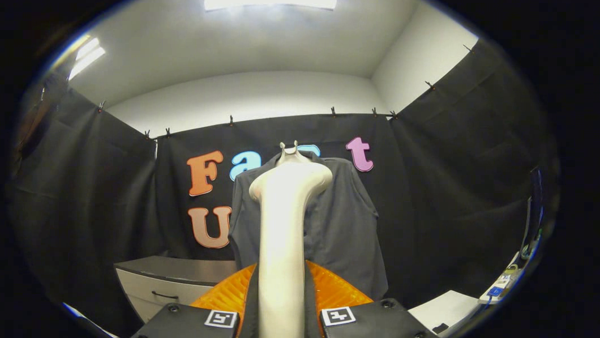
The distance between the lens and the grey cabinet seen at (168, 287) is 14.3 inches.
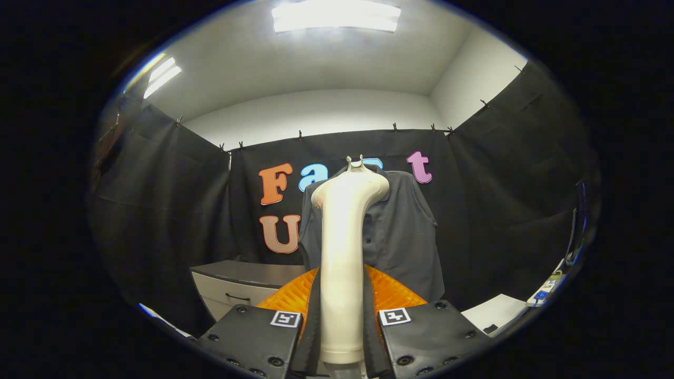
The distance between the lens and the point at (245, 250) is 44.4 inches.
